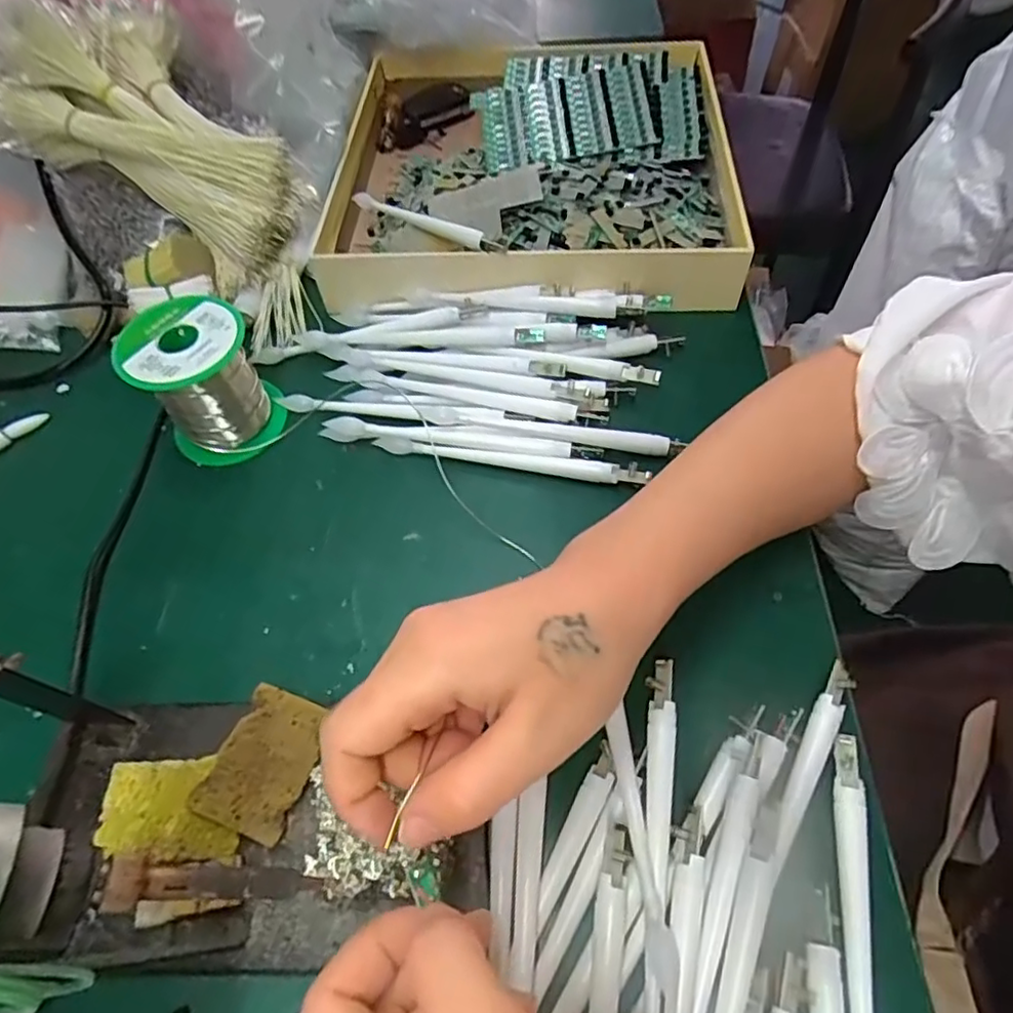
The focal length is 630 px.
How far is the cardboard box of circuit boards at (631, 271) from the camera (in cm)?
47.6
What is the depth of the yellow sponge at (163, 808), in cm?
26.2
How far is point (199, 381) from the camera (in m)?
0.335
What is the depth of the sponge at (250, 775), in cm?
26.9
